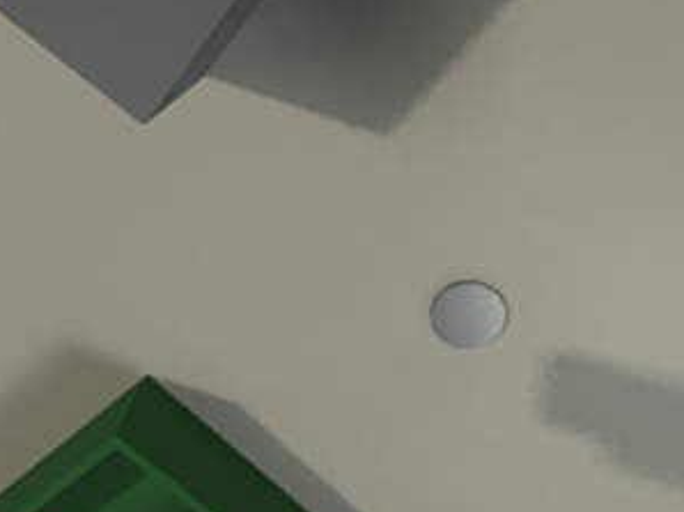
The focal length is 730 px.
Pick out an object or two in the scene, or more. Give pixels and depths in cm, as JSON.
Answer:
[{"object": "coin", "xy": [467, 315], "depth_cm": 20.0}]

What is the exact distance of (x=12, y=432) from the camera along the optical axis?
228mm

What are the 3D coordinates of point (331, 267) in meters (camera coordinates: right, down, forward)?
(-0.002, 0.003, 0.199)

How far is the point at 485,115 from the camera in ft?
0.59

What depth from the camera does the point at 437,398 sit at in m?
0.21

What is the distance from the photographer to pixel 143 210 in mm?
196

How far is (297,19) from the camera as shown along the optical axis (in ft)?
0.57

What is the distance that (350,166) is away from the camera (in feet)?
0.62

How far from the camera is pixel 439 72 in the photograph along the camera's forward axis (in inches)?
6.97

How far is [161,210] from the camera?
7.71 inches
